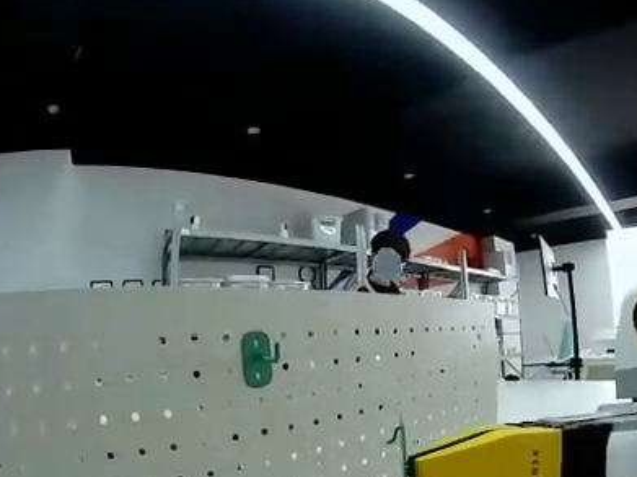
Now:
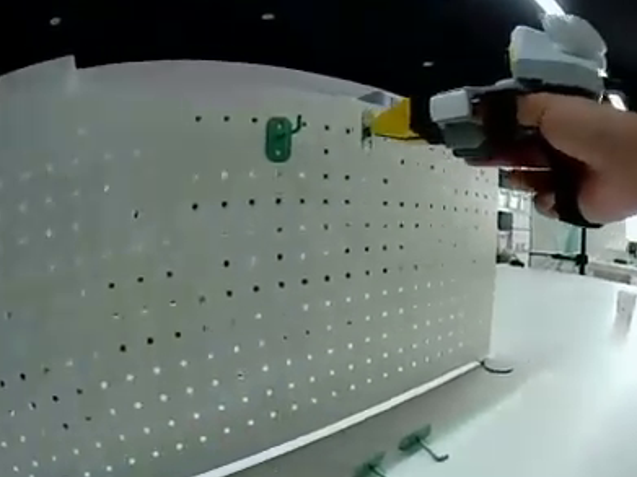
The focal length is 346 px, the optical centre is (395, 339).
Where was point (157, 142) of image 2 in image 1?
[118, 371]
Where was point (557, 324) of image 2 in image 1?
hidden
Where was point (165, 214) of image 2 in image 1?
[142, 455]
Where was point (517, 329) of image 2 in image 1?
hidden
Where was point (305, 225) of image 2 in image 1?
[296, 452]
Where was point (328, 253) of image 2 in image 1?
[324, 475]
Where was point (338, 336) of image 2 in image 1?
out of view
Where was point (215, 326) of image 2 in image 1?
out of view
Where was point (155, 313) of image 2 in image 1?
out of view
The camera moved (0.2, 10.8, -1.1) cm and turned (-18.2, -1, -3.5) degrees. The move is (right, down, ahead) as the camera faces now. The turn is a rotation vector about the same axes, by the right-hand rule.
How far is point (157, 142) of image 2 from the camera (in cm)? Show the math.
Same point in image 1: (118, 371)
Lens distortion: too large to triangulate
Depth by eye ≈ 19.0 cm
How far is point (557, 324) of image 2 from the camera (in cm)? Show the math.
Same point in image 1: hidden, so can't triangulate
Depth by eye ≈ 82.0 cm
